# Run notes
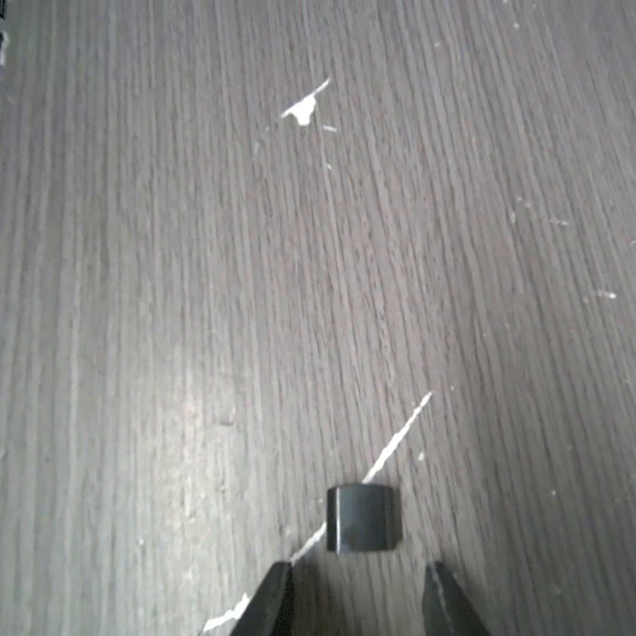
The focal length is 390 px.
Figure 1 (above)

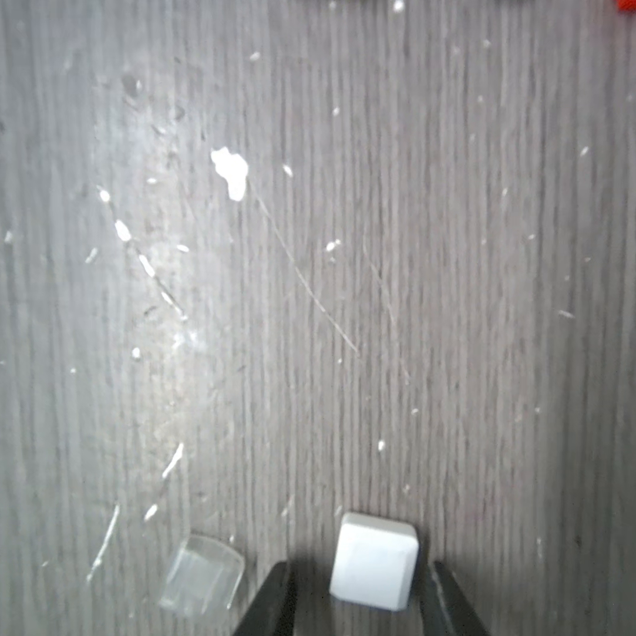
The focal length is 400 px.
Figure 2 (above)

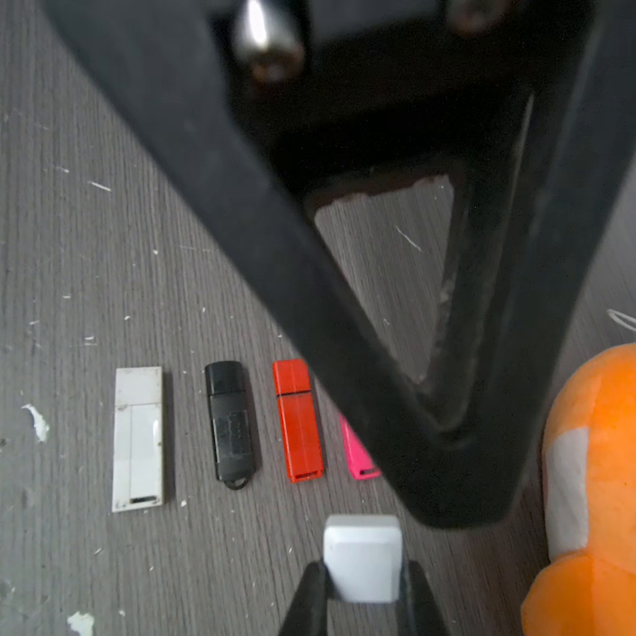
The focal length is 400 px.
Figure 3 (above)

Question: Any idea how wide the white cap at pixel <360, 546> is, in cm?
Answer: 1.8 cm.

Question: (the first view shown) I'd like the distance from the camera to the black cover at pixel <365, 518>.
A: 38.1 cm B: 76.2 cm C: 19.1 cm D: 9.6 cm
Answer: D

